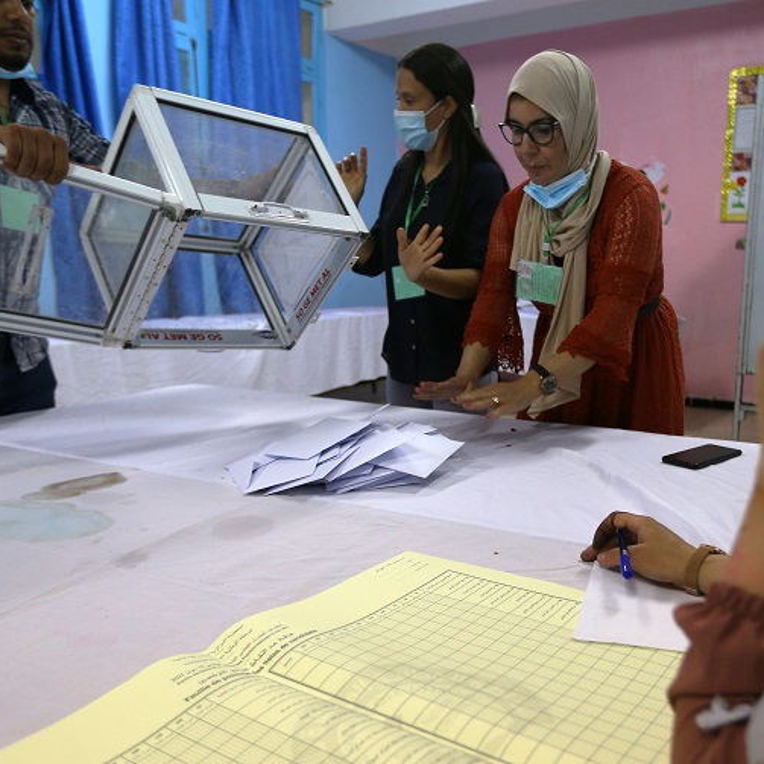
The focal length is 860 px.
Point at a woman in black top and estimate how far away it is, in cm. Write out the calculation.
Pixel: (429, 219)
Endpoints: (416, 404), (441, 46)
Apparent span = √((441 - 416)² + (404 - 46)²) = 359 px
Real span ≈ 77.2 cm
Depth = focal length × real span / apparent span = 860 × 77.2 / 359 = 184.9 cm
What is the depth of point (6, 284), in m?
1.32
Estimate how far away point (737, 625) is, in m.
0.59
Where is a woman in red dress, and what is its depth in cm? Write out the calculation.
Pixel: (571, 275)
Endpoints: (553, 50), (587, 424)
Apparent span = √((587 - 553)² + (424 - 50)²) = 376 px
Real span ≈ 68.1 cm
Depth = focal length × real span / apparent span = 860 × 68.1 / 376 = 155.8 cm
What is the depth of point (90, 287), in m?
1.43
